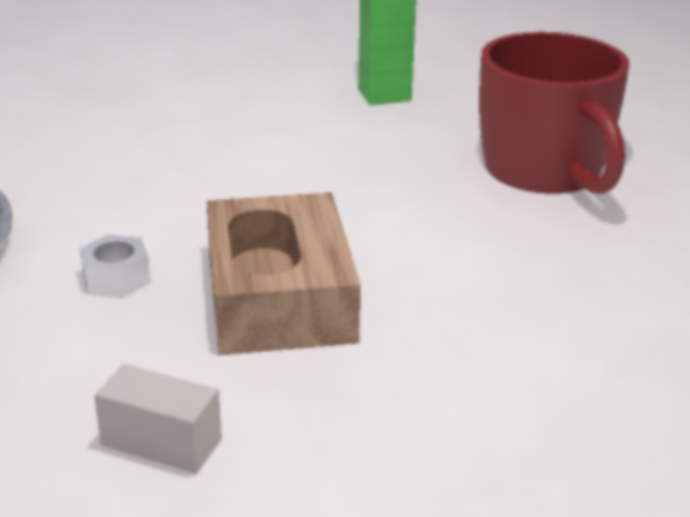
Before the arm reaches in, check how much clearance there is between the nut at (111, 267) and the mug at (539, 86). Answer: about 0.217 meters
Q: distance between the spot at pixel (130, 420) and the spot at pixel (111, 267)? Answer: about 0.120 meters
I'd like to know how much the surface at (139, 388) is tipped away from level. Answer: about 0°
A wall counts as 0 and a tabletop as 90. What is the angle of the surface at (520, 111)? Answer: about 2°
